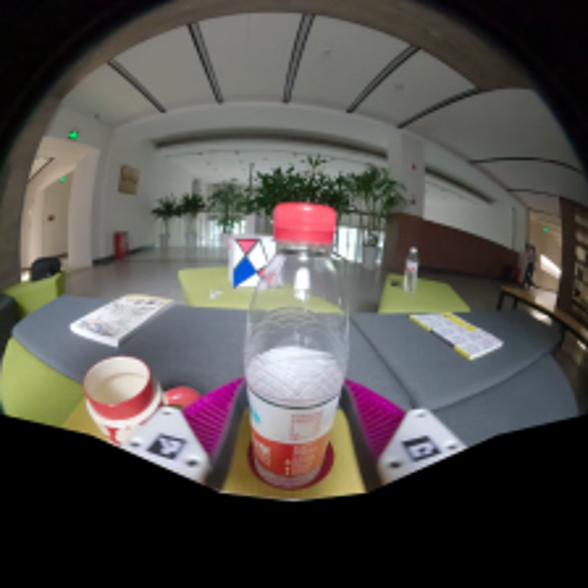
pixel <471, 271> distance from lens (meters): 4.816
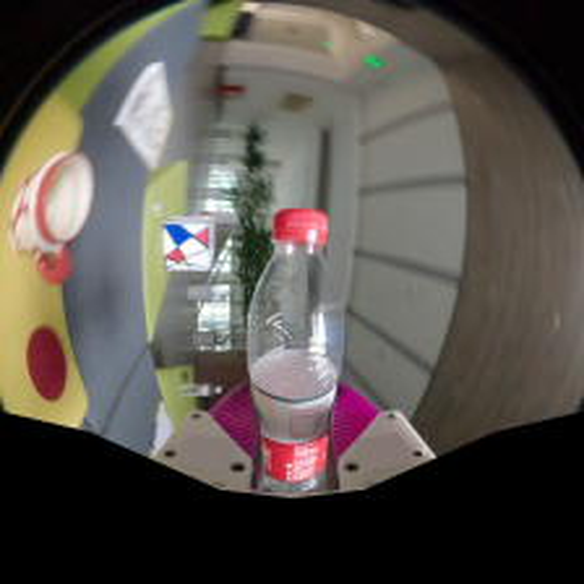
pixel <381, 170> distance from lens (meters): 3.306
